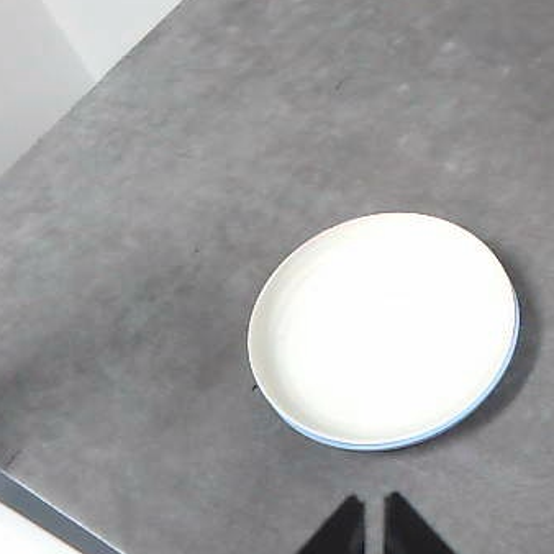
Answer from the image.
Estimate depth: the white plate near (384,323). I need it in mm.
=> ~559mm
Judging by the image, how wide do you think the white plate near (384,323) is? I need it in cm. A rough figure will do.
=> ~20cm
